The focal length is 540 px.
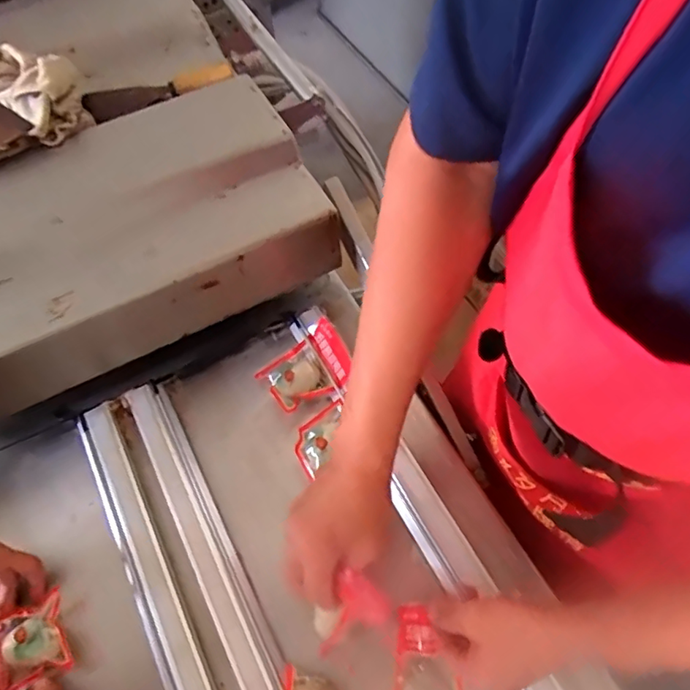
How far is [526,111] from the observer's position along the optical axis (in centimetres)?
27.1

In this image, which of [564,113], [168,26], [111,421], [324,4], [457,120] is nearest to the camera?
[564,113]

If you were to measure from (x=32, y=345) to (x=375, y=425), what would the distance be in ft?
1.244

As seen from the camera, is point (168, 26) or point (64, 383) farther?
point (168, 26)

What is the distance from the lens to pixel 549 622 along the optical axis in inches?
14.46

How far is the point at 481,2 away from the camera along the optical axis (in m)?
0.289

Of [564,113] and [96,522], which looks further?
[96,522]

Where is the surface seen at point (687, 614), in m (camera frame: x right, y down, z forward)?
(0.214, 0.169, 0.326)

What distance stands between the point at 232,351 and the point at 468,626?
456 millimetres

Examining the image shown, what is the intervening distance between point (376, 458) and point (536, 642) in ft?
0.570

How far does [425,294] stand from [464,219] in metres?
0.060

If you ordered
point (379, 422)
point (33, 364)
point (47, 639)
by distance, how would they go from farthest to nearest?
point (33, 364) > point (47, 639) > point (379, 422)

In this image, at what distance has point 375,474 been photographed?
0.429 meters

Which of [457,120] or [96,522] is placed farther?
[96,522]

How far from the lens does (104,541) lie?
24.11 inches

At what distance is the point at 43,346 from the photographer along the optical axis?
0.574 meters

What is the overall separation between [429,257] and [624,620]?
28.6 centimetres

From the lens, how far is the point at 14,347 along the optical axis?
1.850ft

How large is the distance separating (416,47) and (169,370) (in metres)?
2.198

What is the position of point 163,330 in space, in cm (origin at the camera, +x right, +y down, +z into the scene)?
(-21.4, -1.5, 64.5)

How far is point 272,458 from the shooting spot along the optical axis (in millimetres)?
644

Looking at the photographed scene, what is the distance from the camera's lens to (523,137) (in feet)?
0.910

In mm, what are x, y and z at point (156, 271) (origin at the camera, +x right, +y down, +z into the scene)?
(-208, -79, 612)
